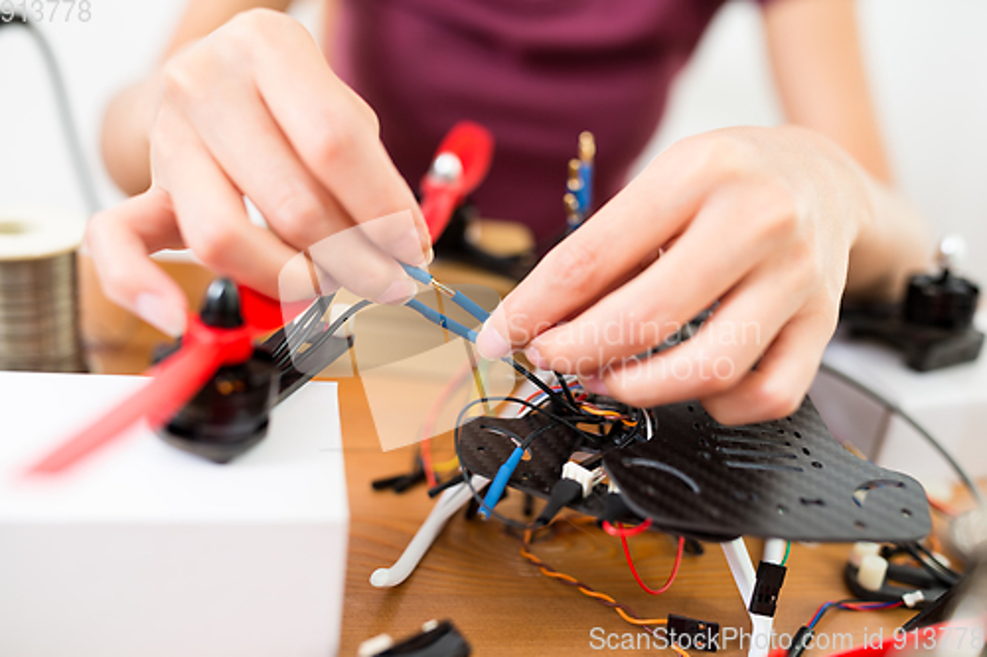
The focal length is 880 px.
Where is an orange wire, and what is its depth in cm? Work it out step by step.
Location: (593, 592)
Endpoints: (522, 549), (687, 654)
Size in pixels = sqrt((687 - 522)**2 + (654 - 549)**2) = 196 px
Physical size ~ 5.5 cm
Distance from the camera = focal length * physical size / size in pixels = 880 * 5.5 / 196 = 24.7 cm
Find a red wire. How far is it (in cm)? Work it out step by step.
Location: (638, 577)
Endpoints: (605, 527), (674, 581)
Size in pixels = sqrt((674 - 605)**2 + (581 - 527)**2) = 88 px
Physical size ~ 2.5 cm
Distance from the camera = focal length * physical size / size in pixels = 880 * 2.5 / 88 = 25.0 cm
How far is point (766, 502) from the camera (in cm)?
20.8
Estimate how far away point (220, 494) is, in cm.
19.2
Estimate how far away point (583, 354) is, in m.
0.213
